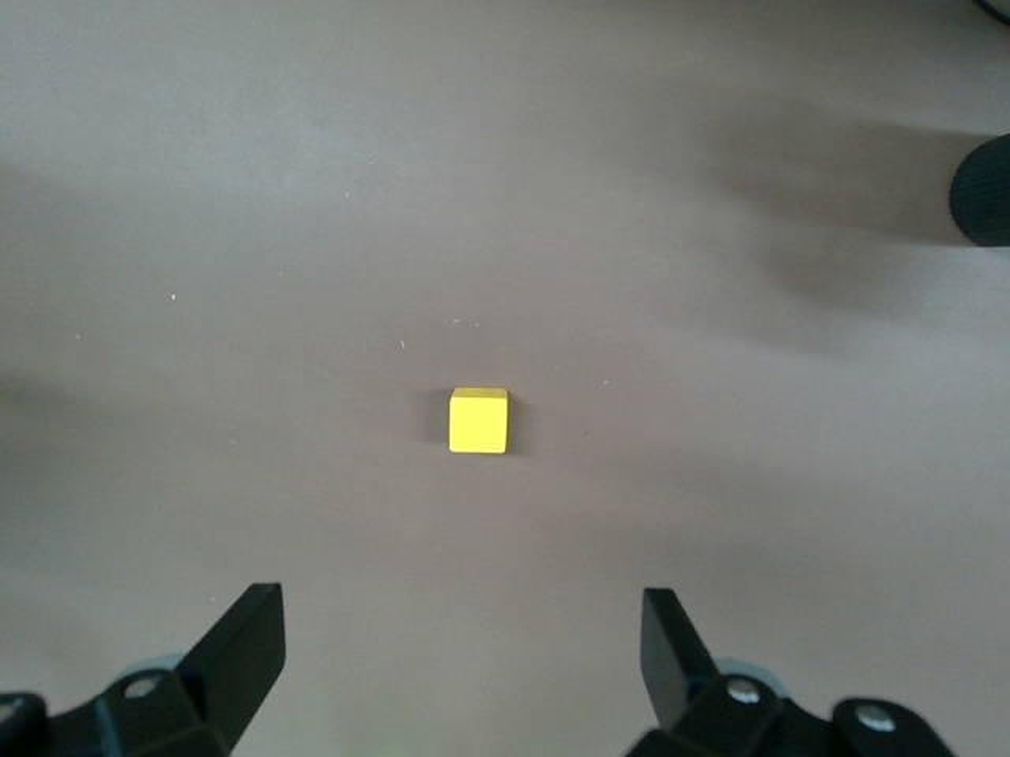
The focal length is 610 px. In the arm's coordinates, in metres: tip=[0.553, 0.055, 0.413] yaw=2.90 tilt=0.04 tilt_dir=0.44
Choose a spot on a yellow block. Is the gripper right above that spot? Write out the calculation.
Yellow block: at (478, 410)
Spot straight below the gripper: (505, 382)
Error right in the picture ≈ -0.023 m
Error up in the picture ≈ -0.017 m
Picture right, in the arm's axes = (cos(yaw), sin(yaw)) = (cos(2.90), sin(2.90)) = (-0.971, 0.239)
Picture up, in the arm's axes = (-sin(yaw), cos(yaw)) = (-0.239, -0.971)
Move = error right · picture right + error up · picture up = -0.023 · (-0.971, 0.239) + (-0.017) · (-0.239, -0.971) = (0.026, 0.011) m
Goal = tip + move = (0.553, 0.055) + (0.026, 0.011) = (0.579, 0.066) m
Distance to move = √(0.026² + 0.011²) = 0.028 m
Lined up (within 0.02 m)? 0.028 ≥ 0.02, so no
